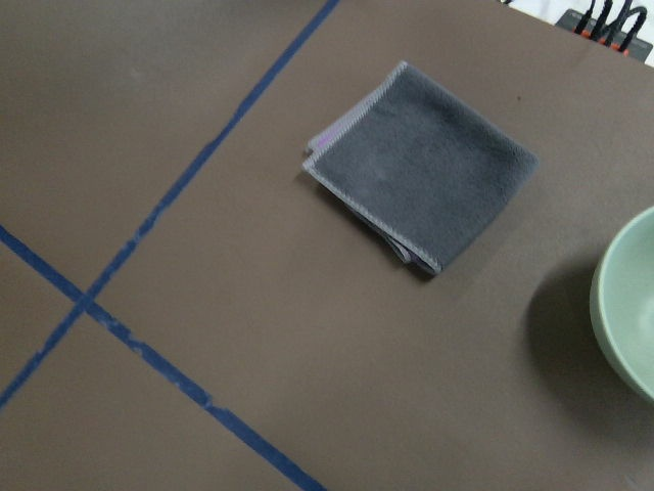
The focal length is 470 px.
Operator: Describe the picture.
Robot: A folded grey cloth lies on a brown surface marked with crossing blue lines, with a pale green rounded object partly visible at the right and black cables in the top right corner.
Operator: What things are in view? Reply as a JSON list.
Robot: ["folded grey cloth", "pale green bowl-like object", "blue lines", "brown surface", "dark object with black cables"]
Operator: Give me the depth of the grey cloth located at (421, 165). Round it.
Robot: 0.34 m.
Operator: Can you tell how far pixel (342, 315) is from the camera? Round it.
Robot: 0.32 m.
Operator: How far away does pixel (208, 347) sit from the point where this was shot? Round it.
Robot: 0.33 m.
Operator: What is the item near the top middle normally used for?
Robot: Wiping and cleaning surfaces
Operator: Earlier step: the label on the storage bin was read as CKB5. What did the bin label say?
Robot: CKB5
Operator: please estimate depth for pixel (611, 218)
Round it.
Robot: 0.32 m.
